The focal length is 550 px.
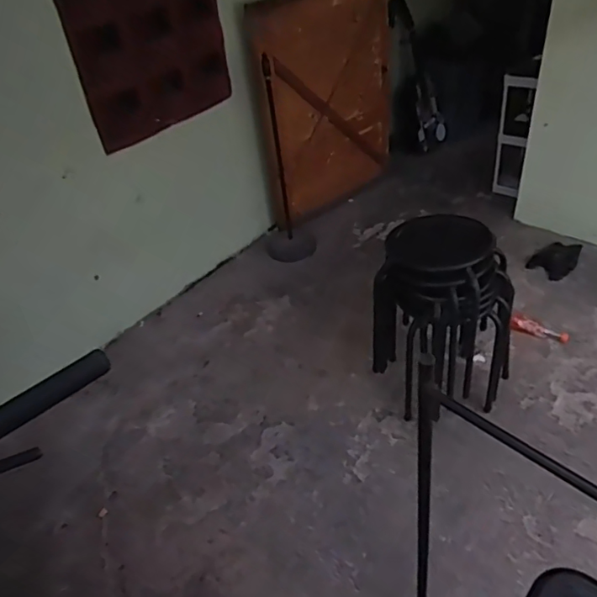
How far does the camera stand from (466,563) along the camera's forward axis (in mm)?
1478

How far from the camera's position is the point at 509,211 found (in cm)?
268.1

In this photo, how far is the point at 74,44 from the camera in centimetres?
190.7

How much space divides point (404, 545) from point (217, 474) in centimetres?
57.9

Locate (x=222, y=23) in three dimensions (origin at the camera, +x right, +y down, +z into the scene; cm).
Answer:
(-32.2, -116.6, 230.9)

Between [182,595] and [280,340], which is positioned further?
[280,340]

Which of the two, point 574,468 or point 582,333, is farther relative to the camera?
point 582,333

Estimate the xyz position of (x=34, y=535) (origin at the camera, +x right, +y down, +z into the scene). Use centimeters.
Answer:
(-70.7, 63.5, 146.3)

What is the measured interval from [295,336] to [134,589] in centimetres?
107.3

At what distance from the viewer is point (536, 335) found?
78.77 inches

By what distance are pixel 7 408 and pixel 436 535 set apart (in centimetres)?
134.5

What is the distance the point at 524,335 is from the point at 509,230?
807 mm

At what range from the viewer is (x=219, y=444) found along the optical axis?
1737 millimetres

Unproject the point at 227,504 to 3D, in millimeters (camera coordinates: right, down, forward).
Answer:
(-204, 590, 1566)

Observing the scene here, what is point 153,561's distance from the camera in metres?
1.43

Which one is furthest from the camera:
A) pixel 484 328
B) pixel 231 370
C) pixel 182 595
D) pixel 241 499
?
pixel 231 370

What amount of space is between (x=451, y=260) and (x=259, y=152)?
1.32m

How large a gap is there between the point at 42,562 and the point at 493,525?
1220 millimetres

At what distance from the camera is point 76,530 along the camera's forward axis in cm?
152.7

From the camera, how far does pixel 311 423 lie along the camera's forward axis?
1.75 meters

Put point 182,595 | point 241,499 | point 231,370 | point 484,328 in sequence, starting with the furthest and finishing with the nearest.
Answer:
point 231,370
point 484,328
point 241,499
point 182,595

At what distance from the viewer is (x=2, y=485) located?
55.44 inches
